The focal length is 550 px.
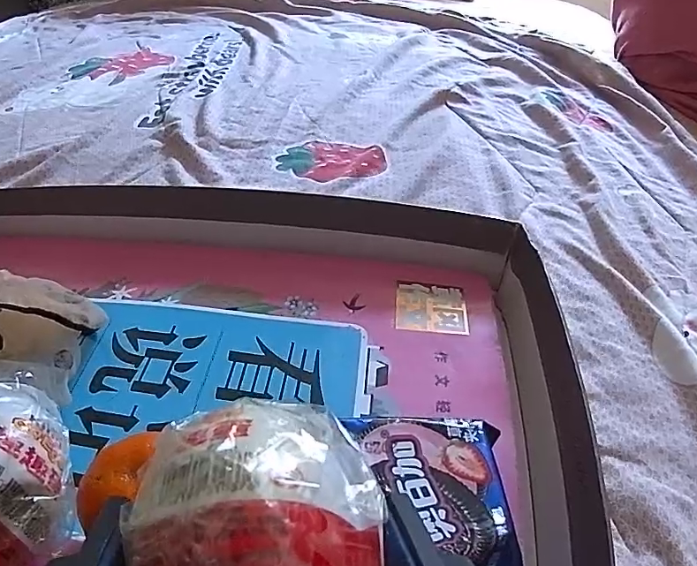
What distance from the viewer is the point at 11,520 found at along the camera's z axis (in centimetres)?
10.0

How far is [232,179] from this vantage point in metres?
0.328

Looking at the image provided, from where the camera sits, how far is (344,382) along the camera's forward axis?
0.201 m

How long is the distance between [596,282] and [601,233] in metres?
0.051

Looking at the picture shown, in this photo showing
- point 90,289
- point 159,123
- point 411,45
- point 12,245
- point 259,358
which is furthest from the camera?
point 411,45

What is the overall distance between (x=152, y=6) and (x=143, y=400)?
0.729 m

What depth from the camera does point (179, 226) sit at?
0.865 feet

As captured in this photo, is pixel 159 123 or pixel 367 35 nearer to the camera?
pixel 159 123

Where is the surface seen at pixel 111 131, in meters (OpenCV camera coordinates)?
(-0.173, -0.121, 0.374)

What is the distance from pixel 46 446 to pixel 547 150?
39.2 cm

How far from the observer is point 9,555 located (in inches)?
3.85

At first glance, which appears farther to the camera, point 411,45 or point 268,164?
point 411,45

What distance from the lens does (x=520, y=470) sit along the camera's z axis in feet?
0.571

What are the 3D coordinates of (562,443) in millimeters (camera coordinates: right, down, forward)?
(74, 51, 168)

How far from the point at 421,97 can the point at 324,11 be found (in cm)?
32.4

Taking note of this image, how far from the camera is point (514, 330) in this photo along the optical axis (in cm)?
22.6

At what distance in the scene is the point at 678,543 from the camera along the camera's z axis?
0.152m

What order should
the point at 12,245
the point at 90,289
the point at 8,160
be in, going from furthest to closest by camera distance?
1. the point at 8,160
2. the point at 12,245
3. the point at 90,289

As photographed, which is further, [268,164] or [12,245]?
[268,164]

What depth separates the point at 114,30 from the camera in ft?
1.988

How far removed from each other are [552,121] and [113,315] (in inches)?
15.02

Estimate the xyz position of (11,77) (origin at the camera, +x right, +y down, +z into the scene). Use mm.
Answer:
(-352, -243, 483)

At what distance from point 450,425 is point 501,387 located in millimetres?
55
